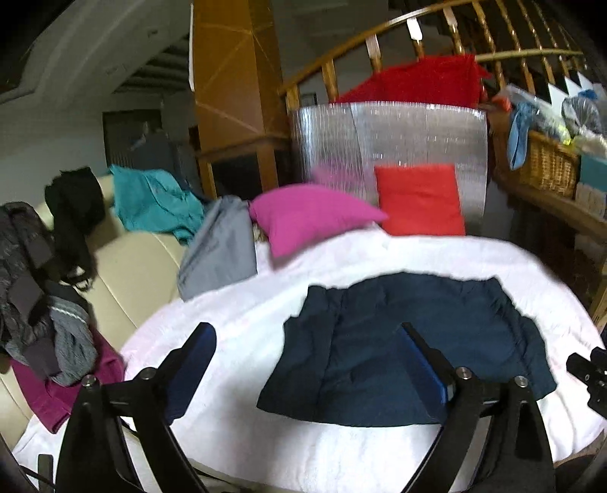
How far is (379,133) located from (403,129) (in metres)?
0.121

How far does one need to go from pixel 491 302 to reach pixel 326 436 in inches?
15.25

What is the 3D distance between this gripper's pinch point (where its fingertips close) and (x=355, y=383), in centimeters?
19.4

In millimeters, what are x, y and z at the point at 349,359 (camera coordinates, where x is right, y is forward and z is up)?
(66, 303, -140)

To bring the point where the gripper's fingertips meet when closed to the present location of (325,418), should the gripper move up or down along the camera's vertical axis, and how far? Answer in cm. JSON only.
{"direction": "down", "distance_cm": 16.7}

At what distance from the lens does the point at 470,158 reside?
0.838 meters

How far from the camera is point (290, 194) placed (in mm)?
757

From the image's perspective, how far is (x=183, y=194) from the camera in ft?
2.751

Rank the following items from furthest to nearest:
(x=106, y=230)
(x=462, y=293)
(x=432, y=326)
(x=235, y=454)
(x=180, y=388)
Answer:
(x=106, y=230), (x=462, y=293), (x=432, y=326), (x=235, y=454), (x=180, y=388)

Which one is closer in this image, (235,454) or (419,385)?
(419,385)

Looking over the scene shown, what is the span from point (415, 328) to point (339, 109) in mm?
1041

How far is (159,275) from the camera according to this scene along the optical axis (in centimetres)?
60.8

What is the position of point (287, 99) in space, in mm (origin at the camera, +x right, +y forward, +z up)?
(-85, 1044, 870)

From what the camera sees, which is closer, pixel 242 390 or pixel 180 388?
pixel 180 388

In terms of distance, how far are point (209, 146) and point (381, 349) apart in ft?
3.716

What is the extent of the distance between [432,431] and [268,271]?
24.79 inches

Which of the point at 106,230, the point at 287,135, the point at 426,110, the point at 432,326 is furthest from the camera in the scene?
the point at 287,135

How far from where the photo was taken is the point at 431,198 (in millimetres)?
883

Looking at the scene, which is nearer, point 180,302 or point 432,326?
point 432,326

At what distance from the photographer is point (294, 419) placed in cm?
28.0

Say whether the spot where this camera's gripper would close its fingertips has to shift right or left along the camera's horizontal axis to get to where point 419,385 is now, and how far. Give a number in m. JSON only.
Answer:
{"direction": "right", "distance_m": 0.050}

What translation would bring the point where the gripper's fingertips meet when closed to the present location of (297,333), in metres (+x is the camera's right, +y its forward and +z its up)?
(-0.008, 0.238, -0.086)

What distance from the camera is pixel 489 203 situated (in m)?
0.902

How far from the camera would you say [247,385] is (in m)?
0.347

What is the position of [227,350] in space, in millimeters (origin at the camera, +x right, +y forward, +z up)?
(-153, 427, -182)

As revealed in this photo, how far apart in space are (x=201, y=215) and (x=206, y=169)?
425mm

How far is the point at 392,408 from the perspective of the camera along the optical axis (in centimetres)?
23.1
